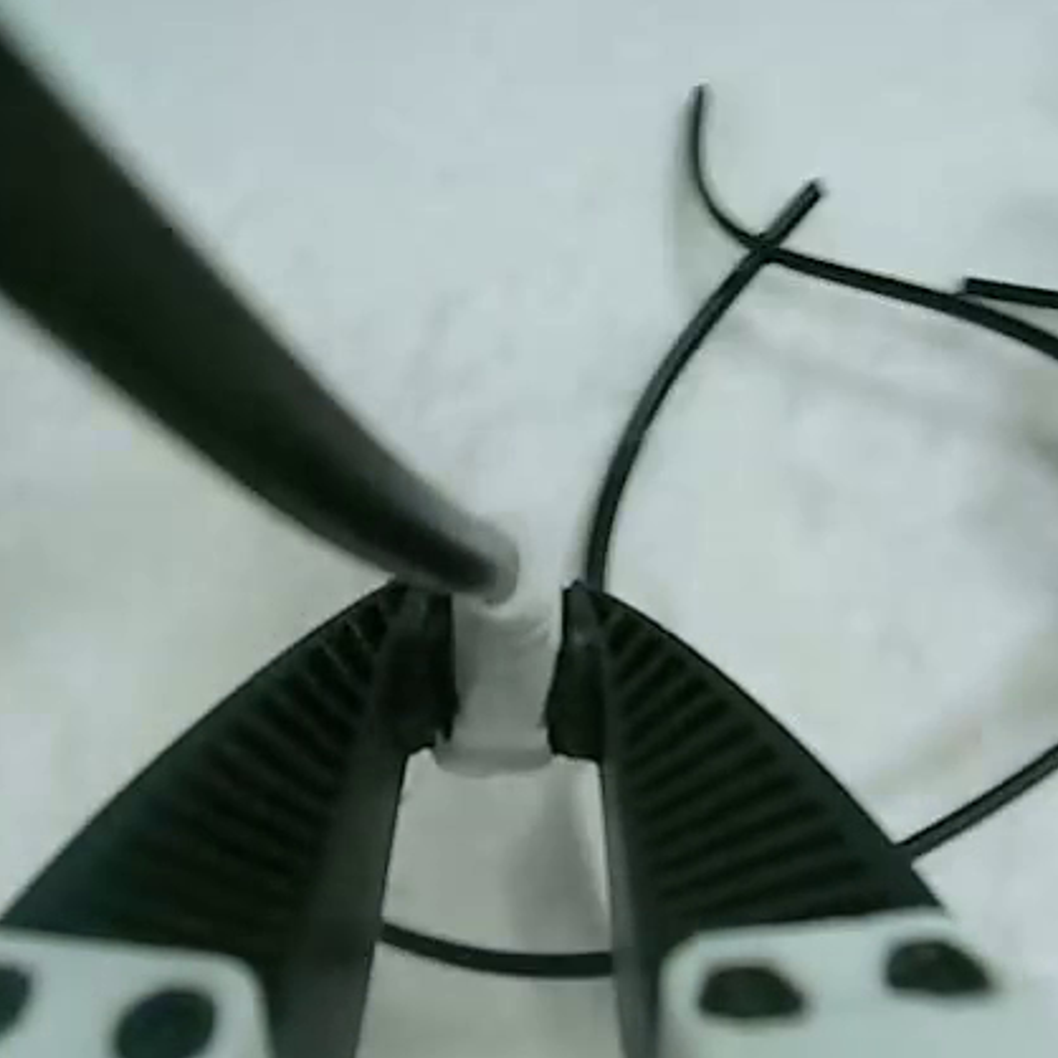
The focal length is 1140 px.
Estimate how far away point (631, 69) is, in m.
0.297
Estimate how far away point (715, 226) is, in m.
0.262
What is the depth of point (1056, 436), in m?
0.216
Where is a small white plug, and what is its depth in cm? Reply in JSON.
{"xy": [494, 715], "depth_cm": 12.8}
